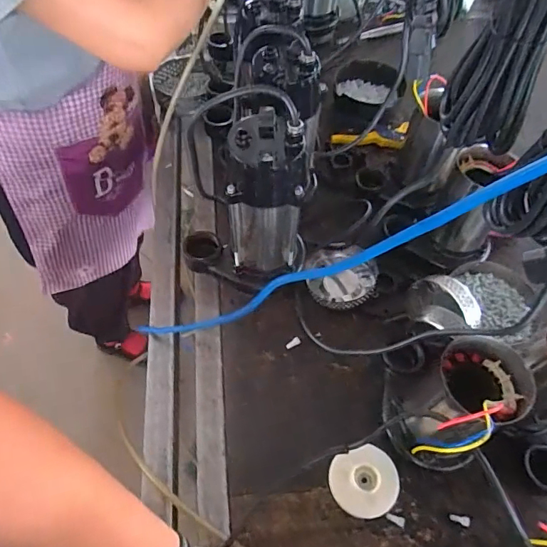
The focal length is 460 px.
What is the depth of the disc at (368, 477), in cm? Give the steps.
Opposite edges: (366, 443), (366, 520)
Actual size ≈ 9.2 cm
Apparent size = 520 − 443 = 77 px
Distance = focal length × actual size ÷ apparent size = 460 × 9.2 ÷ 77 = 55.0 cm
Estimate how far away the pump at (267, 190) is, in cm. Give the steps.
Opposite edges: (270, 106), (267, 274)
Actual size ≈ 21.9 cm
Apparent size = √((270 − 267)² + (274 − 106)²) = 168 px
Distance = focal length × actual size ÷ apparent size = 460 × 21.9 ÷ 168 = 60.0 cm
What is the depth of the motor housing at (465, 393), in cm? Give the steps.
Opposite edges: (388, 437), (530, 368)
Actual size ≈ 18.1 cm
Apparent size = √((530 − 388)² + (437 − 368)²) = 158 px
Distance = focal length × actual size ÷ apparent size = 460 × 18.1 ÷ 158 = 52.7 cm
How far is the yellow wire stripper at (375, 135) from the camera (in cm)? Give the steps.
Opposite edges: (330, 143), (407, 131)
Actual size ≈ 15.0 cm
Apparent size = √((407 − 330)² + (143 − 131)²) = 78 px
Distance = focal length × actual size ÷ apparent size = 460 × 15.0 ÷ 78 = 88.5 cm
